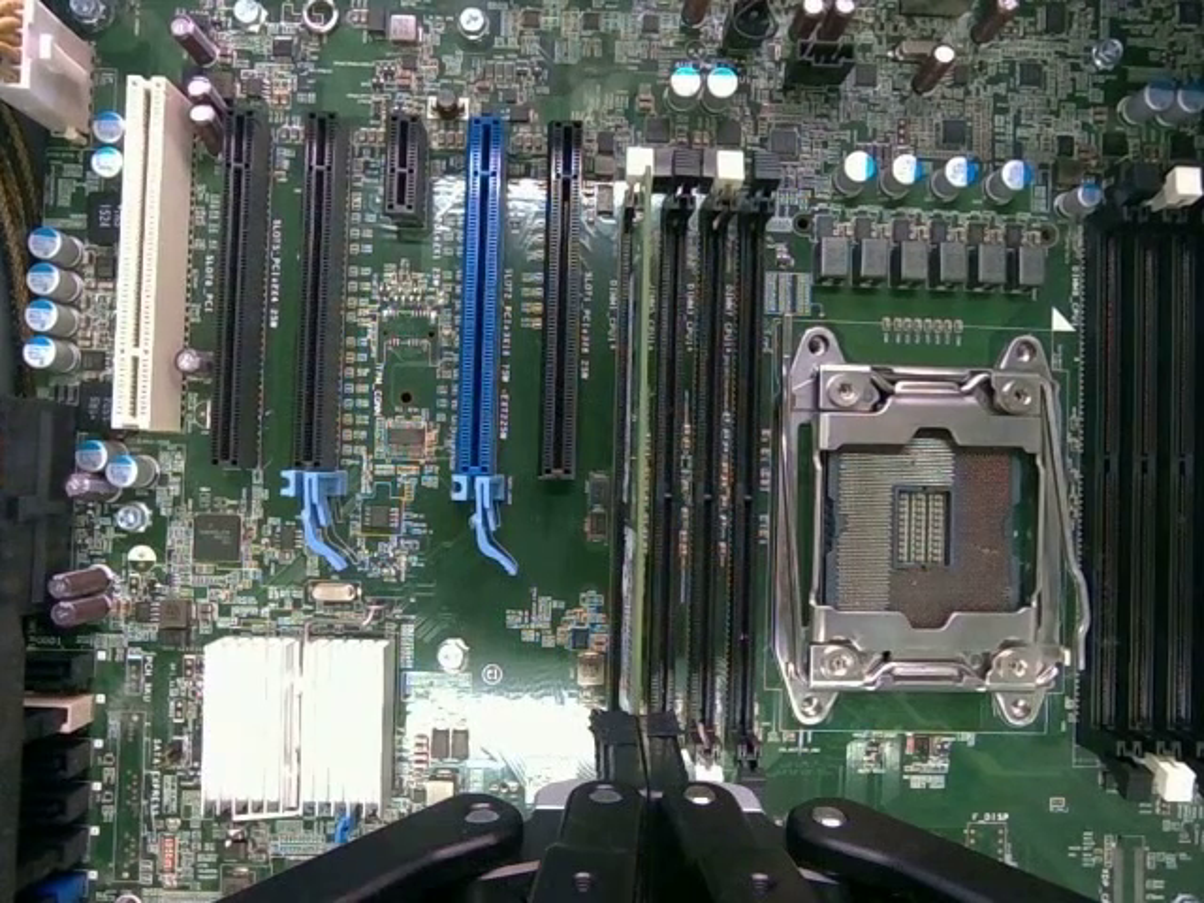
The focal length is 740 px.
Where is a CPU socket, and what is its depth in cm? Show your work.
Position in the image: (922, 475)
Edge pixels: (930, 688), (933, 367)
Span in the image = √((933 - 930)² + (688 - 367)²) = 321 px
Actual span ≈ 8.4 cm
Distance from the camera = focal length × actual span / span in the image = 740 × 8.4 / 321 = 19.4 cm
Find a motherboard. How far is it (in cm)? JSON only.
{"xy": [704, 362], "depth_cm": 19.5}
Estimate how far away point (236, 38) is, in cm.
19.5
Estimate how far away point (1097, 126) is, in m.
0.201
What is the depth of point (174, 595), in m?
0.191
